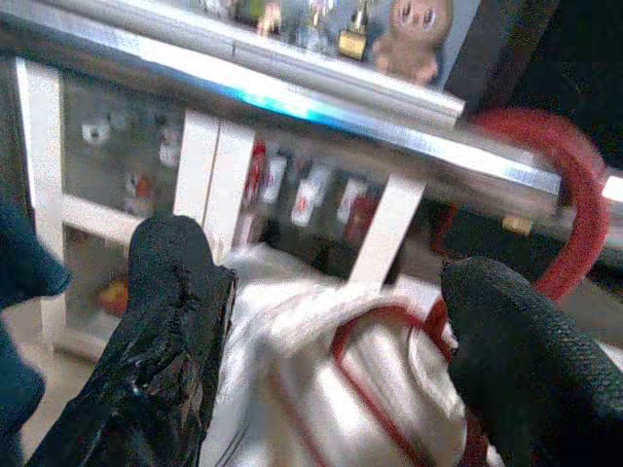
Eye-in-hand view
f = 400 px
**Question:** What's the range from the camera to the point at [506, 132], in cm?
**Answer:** 11.7 cm

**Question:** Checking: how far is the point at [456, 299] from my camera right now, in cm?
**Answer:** 9.4 cm

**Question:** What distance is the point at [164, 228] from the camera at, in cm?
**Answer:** 8.7 cm

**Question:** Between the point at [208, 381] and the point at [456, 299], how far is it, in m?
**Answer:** 0.060 m

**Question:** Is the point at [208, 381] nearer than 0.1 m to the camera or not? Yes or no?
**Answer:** Yes

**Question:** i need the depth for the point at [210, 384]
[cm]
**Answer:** 6.5 cm

